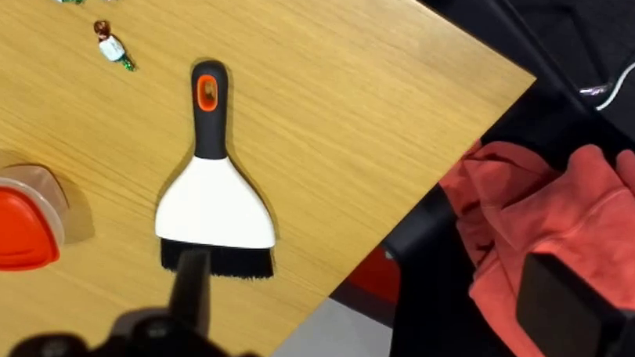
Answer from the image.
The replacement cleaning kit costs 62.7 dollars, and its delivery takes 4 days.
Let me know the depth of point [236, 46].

57.2 centimeters

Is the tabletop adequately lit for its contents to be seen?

Yes, the tabletop is brightly lit and its contents are clearly visible.

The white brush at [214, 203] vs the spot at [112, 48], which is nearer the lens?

the spot at [112, 48]

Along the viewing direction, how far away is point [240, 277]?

73.4 centimeters

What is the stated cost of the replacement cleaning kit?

The stated cost of the replacement cleaning kit is 62.7 dollars.

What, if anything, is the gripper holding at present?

Nothing appears to be held.

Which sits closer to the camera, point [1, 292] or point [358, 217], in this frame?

point [358, 217]

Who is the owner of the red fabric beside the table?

The photo cannot tell.

